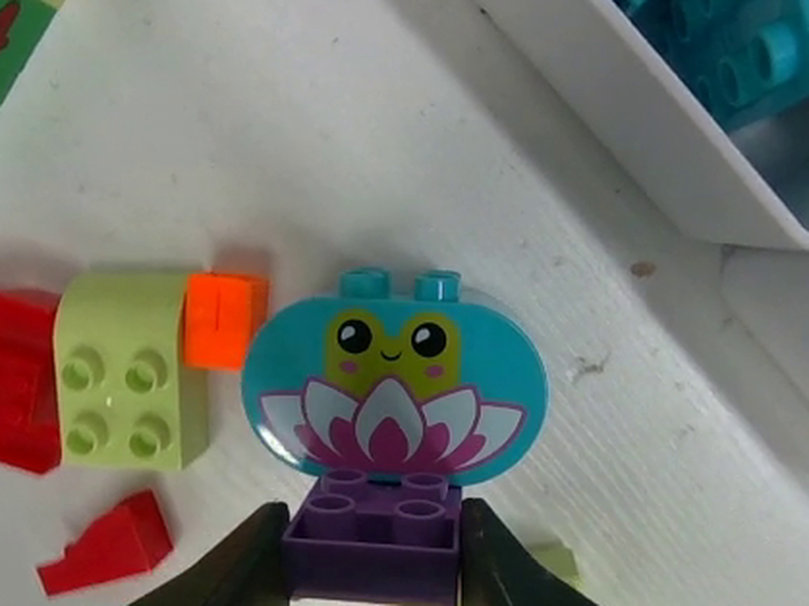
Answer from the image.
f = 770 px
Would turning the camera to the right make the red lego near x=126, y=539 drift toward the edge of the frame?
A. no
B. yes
B. yes
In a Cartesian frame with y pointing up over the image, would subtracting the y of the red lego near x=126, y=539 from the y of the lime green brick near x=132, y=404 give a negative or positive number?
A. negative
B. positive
B. positive
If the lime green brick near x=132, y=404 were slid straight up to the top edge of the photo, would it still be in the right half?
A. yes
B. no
B. no
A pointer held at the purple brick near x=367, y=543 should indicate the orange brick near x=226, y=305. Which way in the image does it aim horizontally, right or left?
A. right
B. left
B. left
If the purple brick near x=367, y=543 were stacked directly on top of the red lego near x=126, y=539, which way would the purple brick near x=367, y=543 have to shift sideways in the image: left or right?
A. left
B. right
A. left
